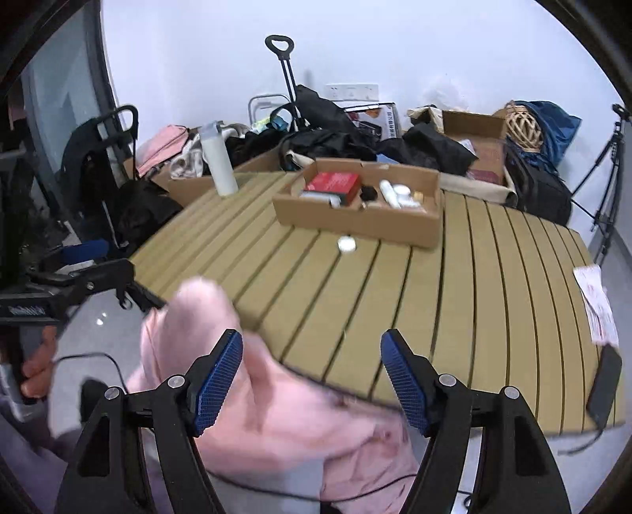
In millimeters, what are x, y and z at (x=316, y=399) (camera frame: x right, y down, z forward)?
(5, 144, 241)

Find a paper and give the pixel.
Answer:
(597, 305)

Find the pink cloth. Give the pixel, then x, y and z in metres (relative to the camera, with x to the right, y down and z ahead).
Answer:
(277, 415), at (-0.035, 0.148, 0.212)

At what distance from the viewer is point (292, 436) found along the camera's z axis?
189 mm

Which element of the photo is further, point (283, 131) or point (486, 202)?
point (283, 131)

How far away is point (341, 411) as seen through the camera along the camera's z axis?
228 millimetres

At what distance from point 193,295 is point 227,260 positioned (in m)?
0.191

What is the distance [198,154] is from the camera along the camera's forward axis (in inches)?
34.01

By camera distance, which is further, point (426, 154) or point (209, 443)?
point (426, 154)

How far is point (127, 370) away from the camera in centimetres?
81.5

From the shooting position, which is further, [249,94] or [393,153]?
[249,94]

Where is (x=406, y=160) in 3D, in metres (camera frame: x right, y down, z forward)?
(0.250, -0.286, 0.568)

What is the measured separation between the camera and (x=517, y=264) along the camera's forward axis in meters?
0.332

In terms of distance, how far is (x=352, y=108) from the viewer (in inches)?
34.63

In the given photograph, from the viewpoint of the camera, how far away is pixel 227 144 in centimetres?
83.7

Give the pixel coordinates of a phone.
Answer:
(604, 388)

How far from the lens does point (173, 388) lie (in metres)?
0.070

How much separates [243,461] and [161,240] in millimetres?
574

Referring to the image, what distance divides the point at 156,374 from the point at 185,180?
87.9cm

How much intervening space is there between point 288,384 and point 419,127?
64.0 centimetres
